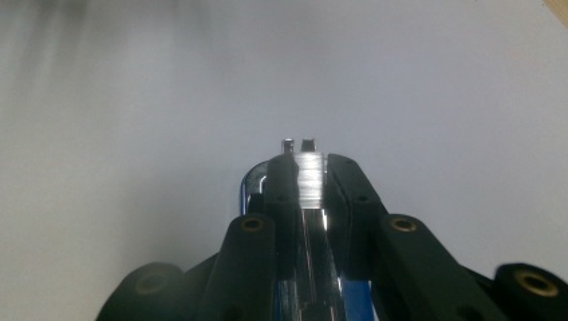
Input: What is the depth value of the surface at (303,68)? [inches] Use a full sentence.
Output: In camera coordinates, the surface at (303,68) has a depth of 8.1 inches.
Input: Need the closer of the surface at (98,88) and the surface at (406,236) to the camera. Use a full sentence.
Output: Checking the surface at (98,88) against the surface at (406,236), the one with less depth is the surface at (406,236).
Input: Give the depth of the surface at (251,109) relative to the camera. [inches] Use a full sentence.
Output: The range from the camera to the surface at (251,109) is 7.4 inches.
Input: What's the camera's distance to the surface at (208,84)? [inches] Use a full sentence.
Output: The surface at (208,84) lies at roughly 7.8 inches from the camera.
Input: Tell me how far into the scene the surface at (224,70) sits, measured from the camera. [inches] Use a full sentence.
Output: The surface at (224,70) has a depth from the camera of 8.1 inches.
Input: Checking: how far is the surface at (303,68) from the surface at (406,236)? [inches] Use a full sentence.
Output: A straight line from the surface at (303,68) to the surface at (406,236) would be 6.5 inches long.
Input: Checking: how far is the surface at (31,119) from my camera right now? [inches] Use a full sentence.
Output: From the viewpoint of this photo, the surface at (31,119) is 7.1 inches away.
